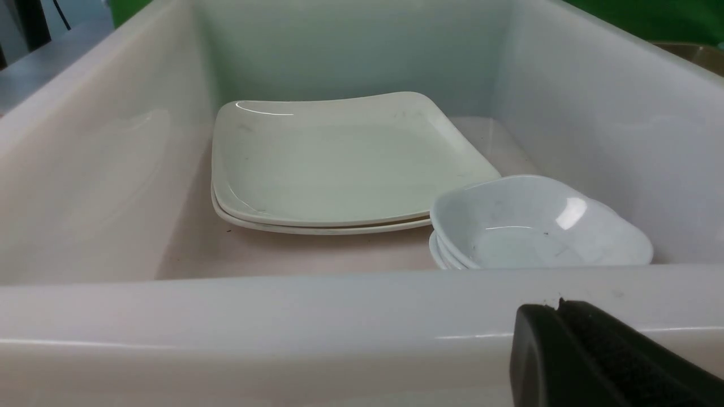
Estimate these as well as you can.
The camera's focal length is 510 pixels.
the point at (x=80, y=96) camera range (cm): 27.4
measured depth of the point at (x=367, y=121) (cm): 57.0
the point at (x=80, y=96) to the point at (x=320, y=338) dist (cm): 22.3
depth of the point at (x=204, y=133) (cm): 50.8
